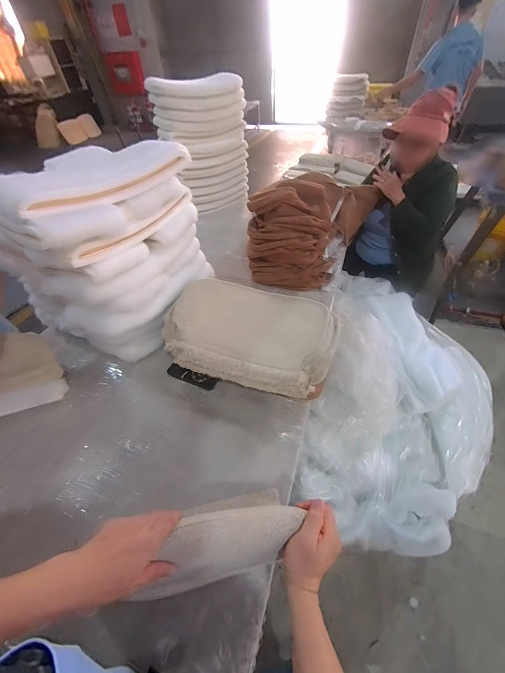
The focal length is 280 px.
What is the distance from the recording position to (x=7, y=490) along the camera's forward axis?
0.685 m

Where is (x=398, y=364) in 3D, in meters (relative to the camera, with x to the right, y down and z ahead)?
(0.488, 0.095, 0.926)

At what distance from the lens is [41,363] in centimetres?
80.7

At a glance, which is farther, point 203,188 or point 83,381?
point 203,188

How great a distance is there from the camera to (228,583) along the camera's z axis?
541 mm

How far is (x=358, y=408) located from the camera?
847mm

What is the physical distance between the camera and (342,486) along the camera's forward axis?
0.838m

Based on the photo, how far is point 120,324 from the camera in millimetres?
795

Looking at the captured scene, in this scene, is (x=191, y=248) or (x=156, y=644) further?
(x=191, y=248)

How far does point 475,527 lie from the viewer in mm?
1166

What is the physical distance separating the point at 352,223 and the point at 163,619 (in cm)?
157.1

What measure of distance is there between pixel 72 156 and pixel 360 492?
143.7 centimetres

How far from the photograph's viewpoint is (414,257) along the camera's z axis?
4.741 feet

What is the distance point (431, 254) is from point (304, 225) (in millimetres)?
857

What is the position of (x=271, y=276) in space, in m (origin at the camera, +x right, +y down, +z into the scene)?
(0.076, -0.241, 1.112)

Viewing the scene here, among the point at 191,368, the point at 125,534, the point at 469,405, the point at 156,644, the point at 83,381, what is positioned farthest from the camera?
the point at 469,405

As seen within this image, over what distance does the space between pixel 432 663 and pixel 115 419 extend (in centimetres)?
130.7

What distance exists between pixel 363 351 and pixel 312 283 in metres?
0.373

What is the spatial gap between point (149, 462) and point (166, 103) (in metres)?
1.589

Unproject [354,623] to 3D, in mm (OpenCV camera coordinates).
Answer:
(354, 999, 965)

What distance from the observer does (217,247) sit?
1.468m

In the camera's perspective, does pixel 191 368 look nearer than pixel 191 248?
Yes

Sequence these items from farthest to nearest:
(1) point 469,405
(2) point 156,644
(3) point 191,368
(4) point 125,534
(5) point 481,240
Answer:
(5) point 481,240 > (1) point 469,405 > (3) point 191,368 > (2) point 156,644 > (4) point 125,534
